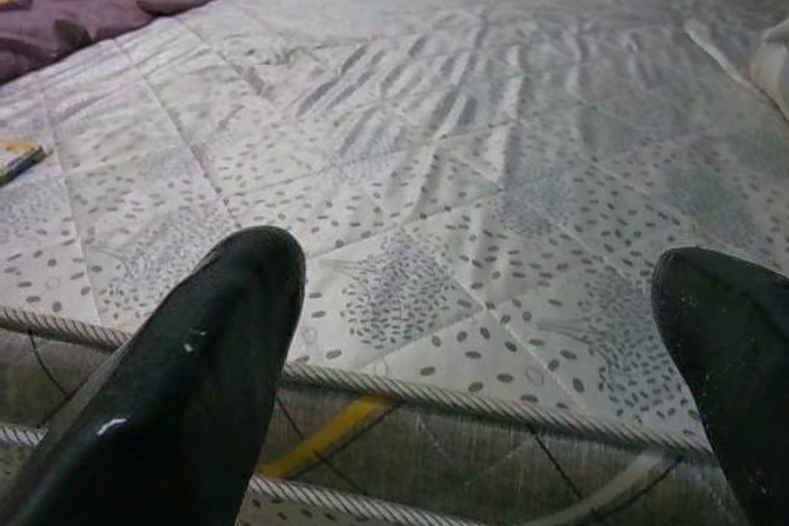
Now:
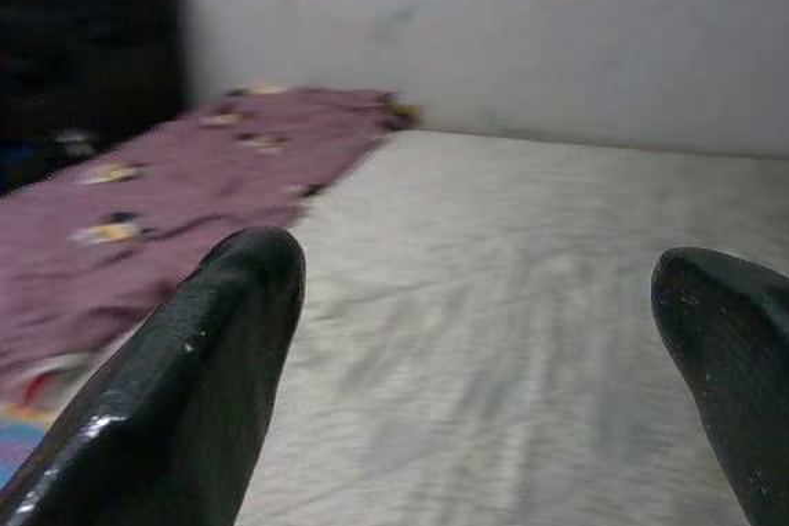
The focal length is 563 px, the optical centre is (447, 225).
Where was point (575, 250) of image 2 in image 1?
[538, 16]
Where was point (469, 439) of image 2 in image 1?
[445, 140]
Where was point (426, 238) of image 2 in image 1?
[375, 6]
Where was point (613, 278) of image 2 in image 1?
[579, 35]
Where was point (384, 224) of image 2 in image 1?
out of view
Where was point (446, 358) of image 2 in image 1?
[410, 86]
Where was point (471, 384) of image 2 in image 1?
[440, 103]
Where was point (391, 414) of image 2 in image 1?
[354, 124]
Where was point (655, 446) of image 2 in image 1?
[640, 143]
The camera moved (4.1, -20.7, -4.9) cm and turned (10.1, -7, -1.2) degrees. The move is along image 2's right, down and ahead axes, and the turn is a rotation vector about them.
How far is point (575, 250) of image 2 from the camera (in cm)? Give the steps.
Same point in image 1: (538, 16)
Lens distortion: small
Without the rotation = (538, 16) rotated by (-10.1, 7, 1.2) degrees = (608, 122)
Shift in y = 122 - 250 = -128 px
Pixels from centre = 122 - 225 = -103 px
Depth = (focal length * move down - pixels from centre * move ahead) / shift = (563 * (-20.7) - (-103) * (-4.9)) / (-128) = (-11654.1 - 504.7) / (-128) = -12158.8 / (-128) = 95.0 cm
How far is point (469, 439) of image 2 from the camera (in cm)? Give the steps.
Same point in image 1: (445, 140)
Lens distortion: small
Without the rotation = (445, 140) rotated by (-10.1, 7, 1.2) degrees = (515, 240)
Shift in y = 240 - 439 = -199 px
Pixels from centre = 240 - 225 = 15 px
Depth = (focal length * move down - pixels from centre * move ahead) / shift = (563 * (-20.7) - 15 * (-4.9)) / (-199) = (-11654.1 - (-73.5)) / (-199) = -11580.6 / (-199) = 58.2 cm
